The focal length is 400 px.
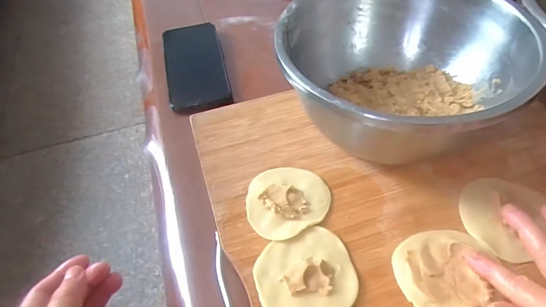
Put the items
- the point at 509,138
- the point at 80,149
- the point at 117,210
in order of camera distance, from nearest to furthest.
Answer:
the point at 509,138 < the point at 117,210 < the point at 80,149

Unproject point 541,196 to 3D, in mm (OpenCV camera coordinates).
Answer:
(234, 37, 351)

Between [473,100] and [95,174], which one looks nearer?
[473,100]

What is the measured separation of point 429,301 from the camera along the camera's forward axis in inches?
11.87

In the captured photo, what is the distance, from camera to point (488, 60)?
1.354 ft

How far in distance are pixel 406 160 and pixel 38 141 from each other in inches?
40.30

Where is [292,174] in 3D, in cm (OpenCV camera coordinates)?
(1.9, 2.0, 38.7)

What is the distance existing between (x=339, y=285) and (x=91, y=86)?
1.14 metres

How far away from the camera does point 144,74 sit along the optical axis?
56.2 cm

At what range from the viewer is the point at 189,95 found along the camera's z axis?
0.49 metres

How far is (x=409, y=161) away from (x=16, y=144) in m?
1.06

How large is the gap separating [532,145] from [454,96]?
8.7cm

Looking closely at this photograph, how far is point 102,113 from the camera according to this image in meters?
1.15

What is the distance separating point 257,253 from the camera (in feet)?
1.11

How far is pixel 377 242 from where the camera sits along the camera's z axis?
0.34 m

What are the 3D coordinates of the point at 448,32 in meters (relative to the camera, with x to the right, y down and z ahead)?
(0.193, -0.133, 0.442)

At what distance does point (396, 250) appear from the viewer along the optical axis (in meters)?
0.33

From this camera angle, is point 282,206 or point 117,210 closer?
point 282,206

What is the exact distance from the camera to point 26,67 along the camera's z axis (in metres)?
1.30

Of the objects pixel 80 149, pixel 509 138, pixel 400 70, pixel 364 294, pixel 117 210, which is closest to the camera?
pixel 364 294

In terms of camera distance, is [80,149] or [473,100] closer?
[473,100]

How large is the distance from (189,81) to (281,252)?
0.27m

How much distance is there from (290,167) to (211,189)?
0.264ft
